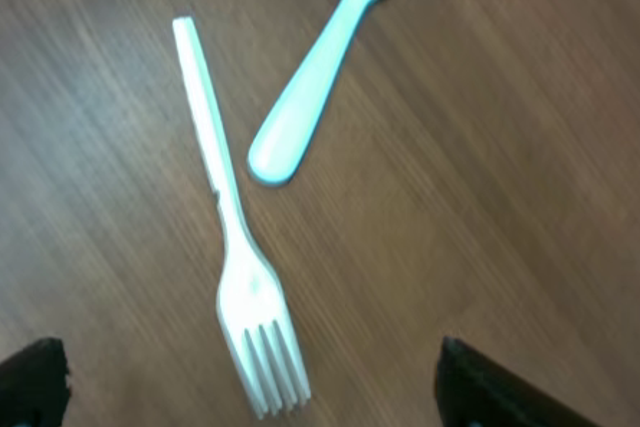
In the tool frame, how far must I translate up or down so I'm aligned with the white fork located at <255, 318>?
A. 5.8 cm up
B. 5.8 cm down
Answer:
B
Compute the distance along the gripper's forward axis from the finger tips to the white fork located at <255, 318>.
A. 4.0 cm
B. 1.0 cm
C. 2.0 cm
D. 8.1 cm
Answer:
D
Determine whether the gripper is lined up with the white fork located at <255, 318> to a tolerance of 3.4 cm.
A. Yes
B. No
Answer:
B
